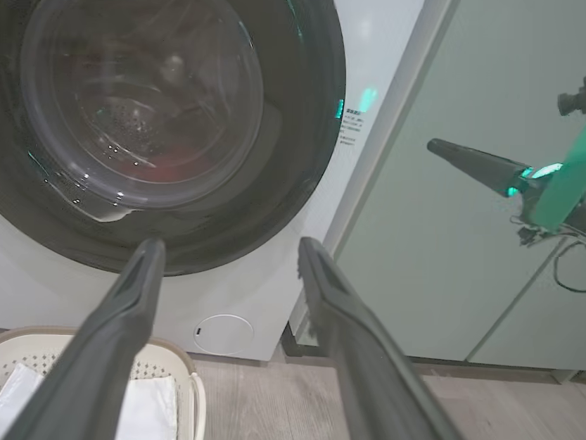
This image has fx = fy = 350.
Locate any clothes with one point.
(x=159, y=169)
